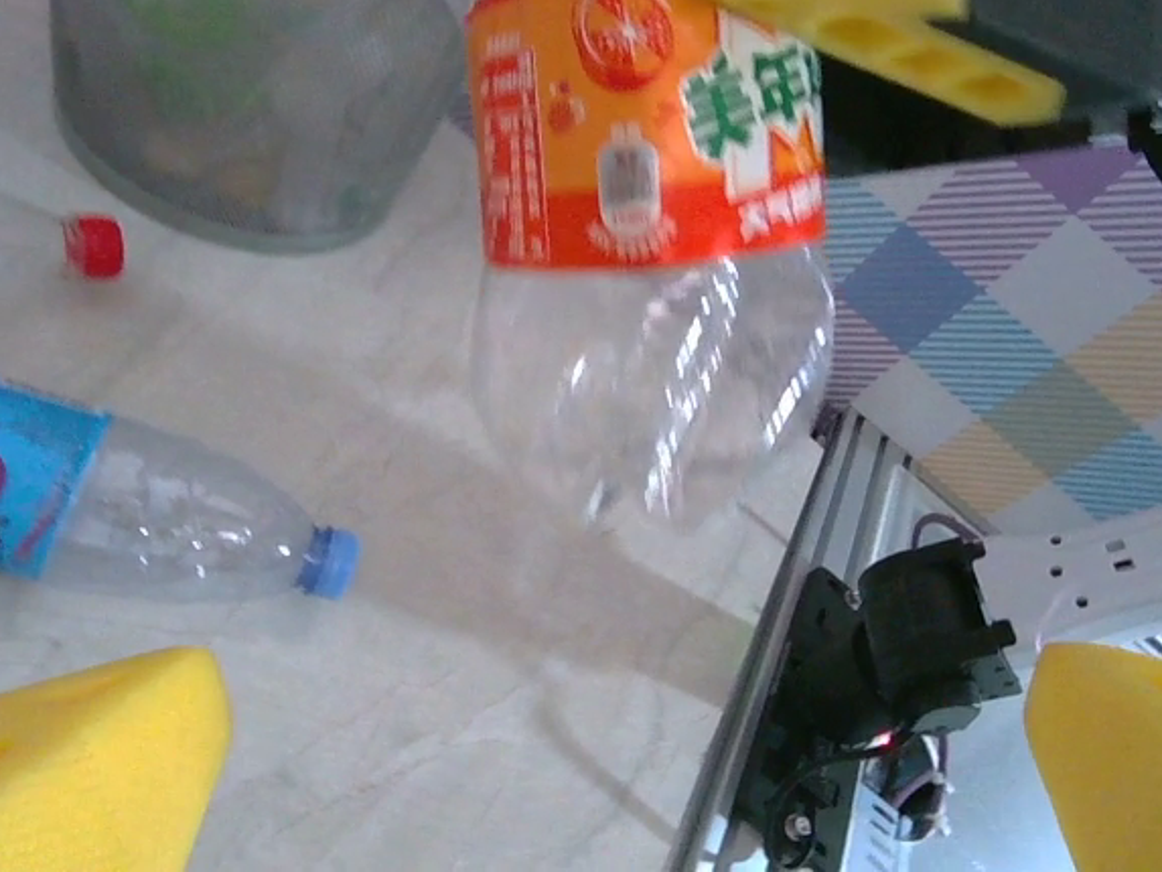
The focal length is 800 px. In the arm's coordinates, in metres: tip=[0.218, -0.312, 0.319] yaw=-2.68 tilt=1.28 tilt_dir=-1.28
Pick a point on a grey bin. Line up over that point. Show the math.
Grey bin: pixel (258, 51)
Going straight down, the gripper lands: below the image
Error right in the image ≈ -0.118 m
Error up in the image ≈ 0.350 m
Image right, in the arm's axes = (cos(yaw), sin(yaw)) = (cos(-2.68), sin(-2.68)) = (-0.895, -0.445)
Image up, in the arm's axes = (-sin(yaw), cos(yaw)) = (0.445, -0.895)
Move = error right · image right + error up · image up = -0.118 · (-0.895, -0.445) + 0.350 · (0.445, -0.895) = (0.261, -0.261) m
Target = tip + move = (0.218, -0.312) + (0.261, -0.261) = (0.479, -0.573) m
Distance to move = √(0.261² + (-0.261)²) = 0.369 m
Lined up to begin with (within 0.02 m)? 0.369 ≥ 0.02, so no
